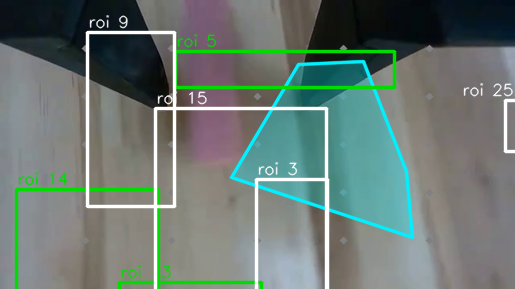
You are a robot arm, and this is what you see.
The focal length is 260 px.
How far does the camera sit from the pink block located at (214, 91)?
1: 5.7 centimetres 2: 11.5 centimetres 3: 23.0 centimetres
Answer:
2
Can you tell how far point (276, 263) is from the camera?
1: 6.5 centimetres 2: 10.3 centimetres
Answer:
2
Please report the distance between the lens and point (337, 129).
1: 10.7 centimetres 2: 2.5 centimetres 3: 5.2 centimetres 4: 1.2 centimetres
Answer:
1
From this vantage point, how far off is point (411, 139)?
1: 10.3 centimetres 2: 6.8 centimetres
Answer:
1
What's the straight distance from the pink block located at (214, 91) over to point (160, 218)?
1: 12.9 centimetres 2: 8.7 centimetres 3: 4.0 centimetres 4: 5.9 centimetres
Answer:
4
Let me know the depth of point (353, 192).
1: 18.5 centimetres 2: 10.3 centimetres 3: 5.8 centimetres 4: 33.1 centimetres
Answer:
2
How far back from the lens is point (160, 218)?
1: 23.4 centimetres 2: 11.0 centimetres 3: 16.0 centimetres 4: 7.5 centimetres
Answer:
2
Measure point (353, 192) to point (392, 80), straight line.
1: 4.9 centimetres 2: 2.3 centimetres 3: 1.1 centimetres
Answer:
1
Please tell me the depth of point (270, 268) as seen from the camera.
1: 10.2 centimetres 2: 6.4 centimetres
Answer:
1
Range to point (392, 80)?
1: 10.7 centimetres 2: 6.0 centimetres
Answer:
1
